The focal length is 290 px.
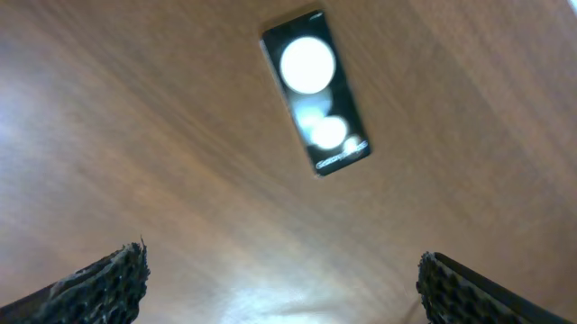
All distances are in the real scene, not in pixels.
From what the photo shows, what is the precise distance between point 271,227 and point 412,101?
21.9 cm

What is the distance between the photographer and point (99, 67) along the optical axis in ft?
0.919

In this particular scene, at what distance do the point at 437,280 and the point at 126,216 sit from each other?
1.027 ft

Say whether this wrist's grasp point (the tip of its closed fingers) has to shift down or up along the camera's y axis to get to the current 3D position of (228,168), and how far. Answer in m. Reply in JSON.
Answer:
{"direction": "up", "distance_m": 0.027}

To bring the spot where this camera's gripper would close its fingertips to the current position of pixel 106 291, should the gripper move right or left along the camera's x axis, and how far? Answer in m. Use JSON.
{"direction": "left", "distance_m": 0.046}

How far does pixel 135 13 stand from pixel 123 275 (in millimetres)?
279

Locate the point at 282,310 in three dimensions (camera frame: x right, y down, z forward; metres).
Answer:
(-0.008, 0.185, 0.364)

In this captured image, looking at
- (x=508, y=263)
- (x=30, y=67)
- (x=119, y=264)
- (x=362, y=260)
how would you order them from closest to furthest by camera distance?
(x=119, y=264) < (x=30, y=67) < (x=362, y=260) < (x=508, y=263)

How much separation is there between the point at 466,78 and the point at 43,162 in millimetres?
469

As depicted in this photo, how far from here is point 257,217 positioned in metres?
0.335

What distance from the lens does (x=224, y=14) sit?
289mm

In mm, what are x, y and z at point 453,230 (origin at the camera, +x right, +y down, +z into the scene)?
(217, 90, 383)

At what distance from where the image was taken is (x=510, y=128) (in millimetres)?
367

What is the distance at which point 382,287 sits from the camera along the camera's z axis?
382 millimetres

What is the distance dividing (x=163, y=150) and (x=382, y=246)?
0.283 metres

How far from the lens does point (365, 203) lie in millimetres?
354

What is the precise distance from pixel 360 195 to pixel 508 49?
24.9 centimetres

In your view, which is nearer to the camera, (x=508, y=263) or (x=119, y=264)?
(x=119, y=264)

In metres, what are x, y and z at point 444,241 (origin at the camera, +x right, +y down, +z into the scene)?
(0.205, 0.104, 0.384)

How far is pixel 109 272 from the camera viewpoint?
0.252ft

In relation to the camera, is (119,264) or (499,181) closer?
(119,264)

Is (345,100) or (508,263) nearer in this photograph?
(345,100)

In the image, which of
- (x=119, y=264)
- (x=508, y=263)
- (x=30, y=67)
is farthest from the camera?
(x=508, y=263)

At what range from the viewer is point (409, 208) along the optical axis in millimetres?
365

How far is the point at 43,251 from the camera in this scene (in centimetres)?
30.5

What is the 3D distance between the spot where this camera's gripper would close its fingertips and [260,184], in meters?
0.236

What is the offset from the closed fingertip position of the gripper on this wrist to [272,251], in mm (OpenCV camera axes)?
(-19, 72, 251)
